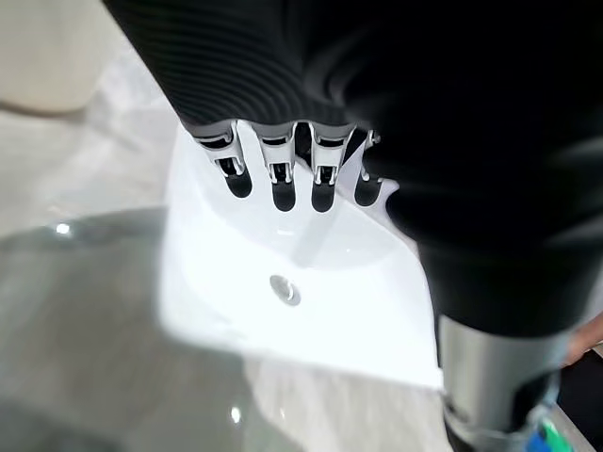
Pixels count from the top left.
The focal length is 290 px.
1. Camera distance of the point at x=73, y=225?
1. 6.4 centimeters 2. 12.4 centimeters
2. 12.4 centimeters
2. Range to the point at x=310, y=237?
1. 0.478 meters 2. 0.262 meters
1. 0.478 meters
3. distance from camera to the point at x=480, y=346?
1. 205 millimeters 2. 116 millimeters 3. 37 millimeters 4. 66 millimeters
4. 66 millimeters
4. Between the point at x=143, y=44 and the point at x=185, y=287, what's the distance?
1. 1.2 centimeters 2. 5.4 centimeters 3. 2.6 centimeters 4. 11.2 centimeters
4. 11.2 centimeters
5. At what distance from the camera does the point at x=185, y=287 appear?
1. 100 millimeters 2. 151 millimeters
2. 151 millimeters
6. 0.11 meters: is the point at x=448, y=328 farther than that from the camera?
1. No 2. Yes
1. No
